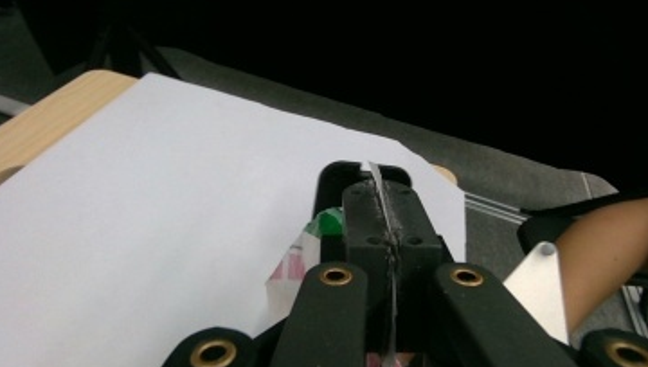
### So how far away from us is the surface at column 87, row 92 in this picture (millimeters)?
Somewhere near 592 mm.

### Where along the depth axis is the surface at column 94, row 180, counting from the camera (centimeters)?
About 44.9 cm from the camera.

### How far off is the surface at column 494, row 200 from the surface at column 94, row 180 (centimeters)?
144.3 cm

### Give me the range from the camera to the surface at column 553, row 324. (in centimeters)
The depth is 17.9 cm.

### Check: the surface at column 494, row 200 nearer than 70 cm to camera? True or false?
false

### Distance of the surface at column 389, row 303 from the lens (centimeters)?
About 8.1 cm.

